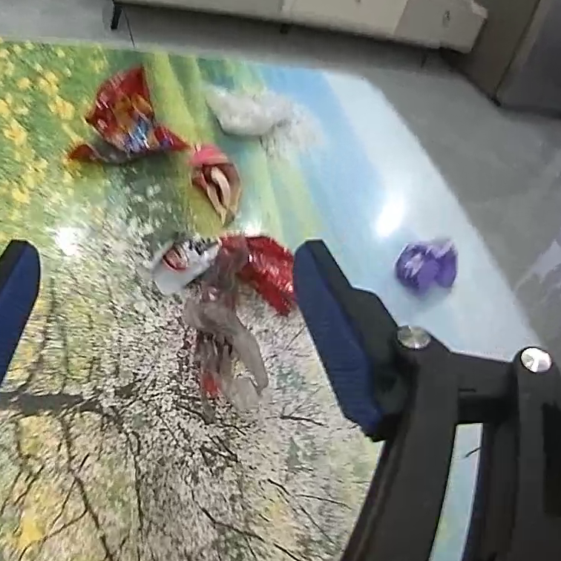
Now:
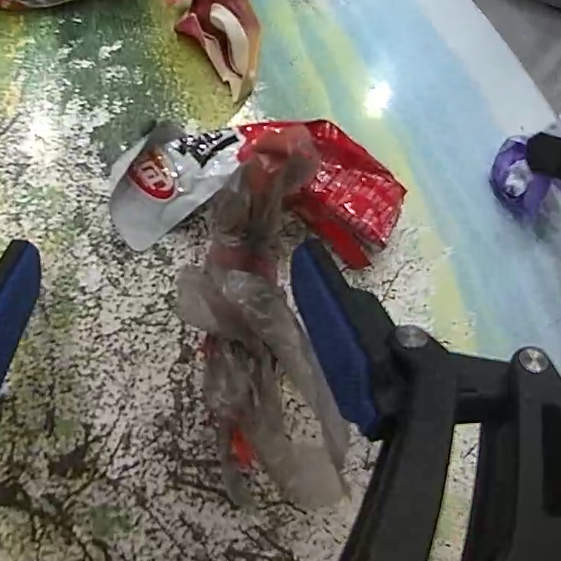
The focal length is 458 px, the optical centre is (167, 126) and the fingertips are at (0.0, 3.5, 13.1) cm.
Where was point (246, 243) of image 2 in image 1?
[220, 292]
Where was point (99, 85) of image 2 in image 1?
[147, 211]
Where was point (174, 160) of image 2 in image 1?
[186, 252]
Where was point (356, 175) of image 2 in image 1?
[284, 265]
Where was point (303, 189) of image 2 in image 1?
[252, 270]
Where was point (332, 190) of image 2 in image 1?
[270, 273]
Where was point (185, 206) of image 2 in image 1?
[190, 275]
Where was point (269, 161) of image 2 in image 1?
[228, 251]
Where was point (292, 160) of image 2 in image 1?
[239, 251]
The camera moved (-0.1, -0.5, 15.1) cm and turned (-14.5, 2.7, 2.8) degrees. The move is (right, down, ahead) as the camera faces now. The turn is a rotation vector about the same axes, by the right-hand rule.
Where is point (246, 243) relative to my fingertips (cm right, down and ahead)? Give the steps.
In image 1: (220, 292)
Lens distortion: too large to triangulate
Depth ≈ 12.9 cm
Right of the camera = (x - centre x) · depth / focal length = (246 - 167) · 12.9 / 458 = 2.2 cm
Down from the camera = (y - centre y) · depth / focal length = (243 - 126) · 12.9 / 458 = 3.3 cm
From the fingertips = (right, down, depth) - fingertips = (2.2, 3.3, 12.9) - (0.0, 3.5, 13.1) = (2.2, -0.2, -0.2) cm
Between the fingers? maybe
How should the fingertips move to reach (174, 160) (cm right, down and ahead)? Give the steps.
In image 1: (186, 252)
Lens distortion: too large to triangulate
Depth ≈ 14.9 cm
Right of the camera = (x - centre x) · depth / focal length = (174 - 167) · 14.9 / 458 = 0.2 cm
Down from the camera = (y - centre y) · depth / focal length = (160 - 126) · 14.9 / 458 = 1.1 cm
From the fingertips = (right, down, depth) - fingertips = (0.2, 1.1, 14.9) - (0.0, 3.5, 13.1) = (0.2, -2.4, 1.8) cm
Between the fingers? no
